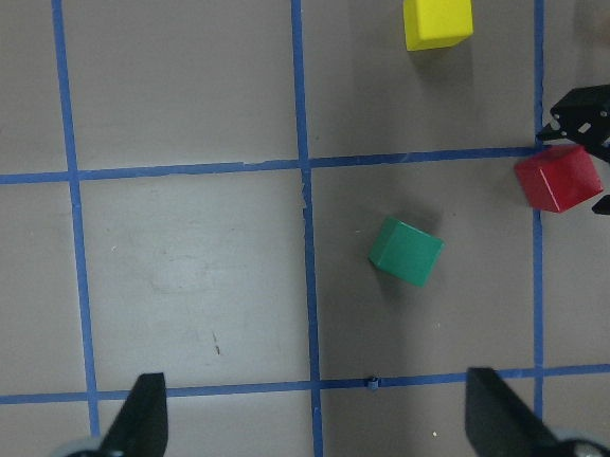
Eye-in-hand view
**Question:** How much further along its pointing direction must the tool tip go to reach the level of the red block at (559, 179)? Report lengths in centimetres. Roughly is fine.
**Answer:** ~31 cm

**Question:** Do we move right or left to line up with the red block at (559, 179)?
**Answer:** right

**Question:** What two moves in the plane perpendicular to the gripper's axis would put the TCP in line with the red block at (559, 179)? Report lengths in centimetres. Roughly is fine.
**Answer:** right: 25 cm / up: 5 cm

